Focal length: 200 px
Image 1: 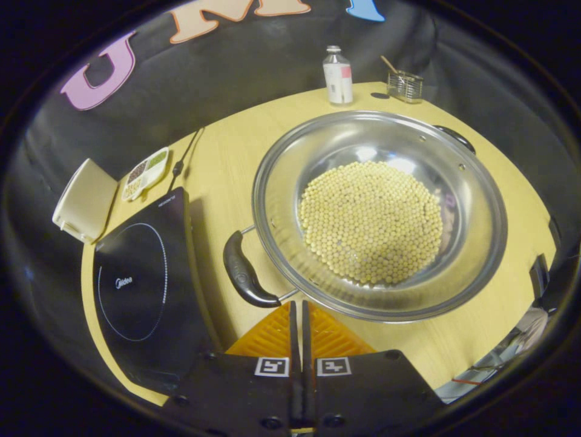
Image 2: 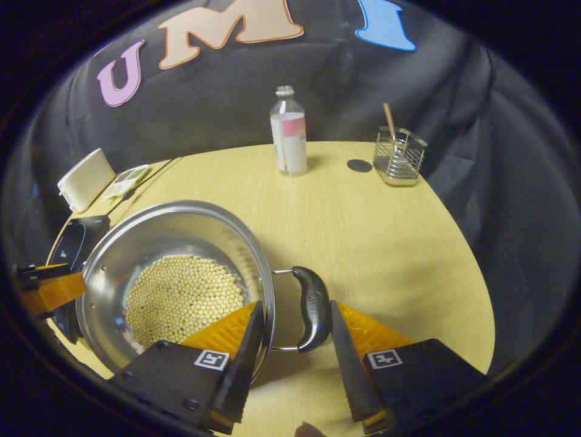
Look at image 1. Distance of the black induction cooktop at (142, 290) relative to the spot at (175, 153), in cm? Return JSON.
{"estimate_cm": 40.3}
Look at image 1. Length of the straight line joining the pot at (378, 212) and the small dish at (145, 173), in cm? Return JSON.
{"estimate_cm": 51.6}
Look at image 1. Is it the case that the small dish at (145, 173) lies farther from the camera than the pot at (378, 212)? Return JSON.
{"estimate": true}
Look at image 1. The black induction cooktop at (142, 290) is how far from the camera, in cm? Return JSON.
{"estimate_cm": 17.4}
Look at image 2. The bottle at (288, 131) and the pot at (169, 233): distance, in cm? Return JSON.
{"estimate_cm": 25.6}
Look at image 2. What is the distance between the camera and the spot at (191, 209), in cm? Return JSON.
{"estimate_cm": 19.9}
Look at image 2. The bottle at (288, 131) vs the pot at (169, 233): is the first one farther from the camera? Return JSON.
{"estimate": true}
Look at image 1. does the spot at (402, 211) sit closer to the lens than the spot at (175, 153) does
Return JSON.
{"estimate": true}
